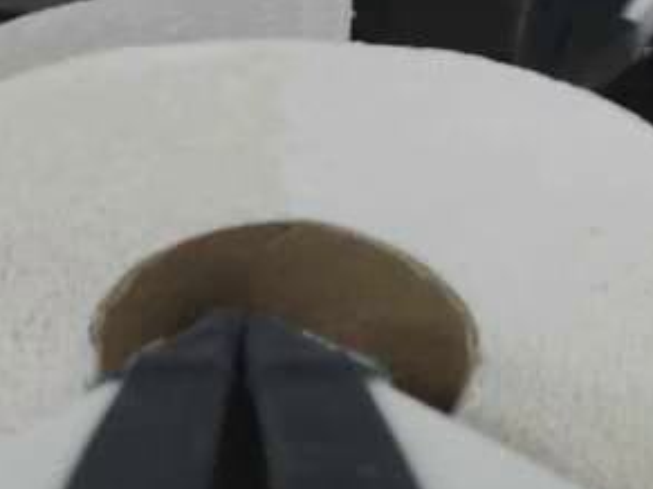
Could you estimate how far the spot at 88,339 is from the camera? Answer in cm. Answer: 17.7
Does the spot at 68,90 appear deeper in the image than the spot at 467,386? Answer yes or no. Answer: yes
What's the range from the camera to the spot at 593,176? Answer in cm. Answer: 19.9
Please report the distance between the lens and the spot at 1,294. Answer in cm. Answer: 18.1
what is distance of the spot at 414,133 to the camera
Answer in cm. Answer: 20.6
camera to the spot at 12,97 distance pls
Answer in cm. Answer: 20.8
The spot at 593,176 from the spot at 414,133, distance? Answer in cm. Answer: 2.6
